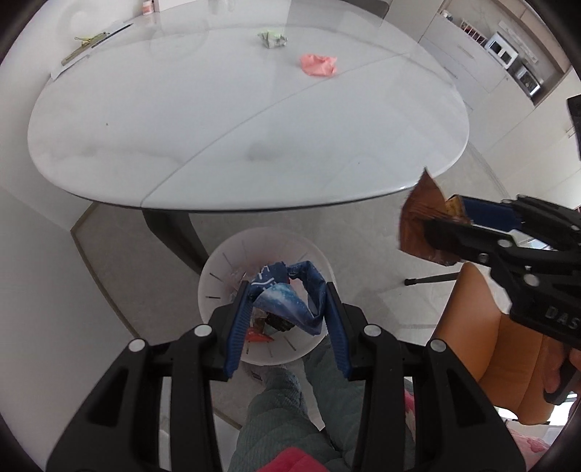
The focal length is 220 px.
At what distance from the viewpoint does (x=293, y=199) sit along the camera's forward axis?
19.5 cm

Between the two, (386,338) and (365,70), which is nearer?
(386,338)

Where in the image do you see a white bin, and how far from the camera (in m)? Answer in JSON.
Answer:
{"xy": [218, 269], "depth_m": 0.424}

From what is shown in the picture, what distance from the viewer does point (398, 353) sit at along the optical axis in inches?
2.39

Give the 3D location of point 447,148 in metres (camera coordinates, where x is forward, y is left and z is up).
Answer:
(0.272, -0.261, 0.144)

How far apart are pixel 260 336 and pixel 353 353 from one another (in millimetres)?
410

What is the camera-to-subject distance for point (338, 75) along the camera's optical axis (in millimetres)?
272

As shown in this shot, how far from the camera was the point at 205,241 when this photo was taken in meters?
0.910

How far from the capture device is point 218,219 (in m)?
0.944

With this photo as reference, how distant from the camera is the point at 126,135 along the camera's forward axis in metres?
0.187

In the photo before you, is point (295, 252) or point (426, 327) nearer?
point (295, 252)

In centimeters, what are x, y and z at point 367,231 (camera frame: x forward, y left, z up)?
(105.4, -39.8, 2.7)

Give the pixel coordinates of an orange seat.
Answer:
(508, 345)

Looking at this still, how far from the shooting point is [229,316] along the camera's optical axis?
8.7cm

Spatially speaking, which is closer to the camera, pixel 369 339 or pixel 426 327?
pixel 369 339

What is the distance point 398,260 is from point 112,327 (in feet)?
4.440

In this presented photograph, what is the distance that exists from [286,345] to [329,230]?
688 mm

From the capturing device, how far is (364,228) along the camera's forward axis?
3.462 feet

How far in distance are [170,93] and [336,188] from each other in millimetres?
237

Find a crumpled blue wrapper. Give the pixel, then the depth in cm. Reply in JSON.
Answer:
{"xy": [287, 303], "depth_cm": 10.3}
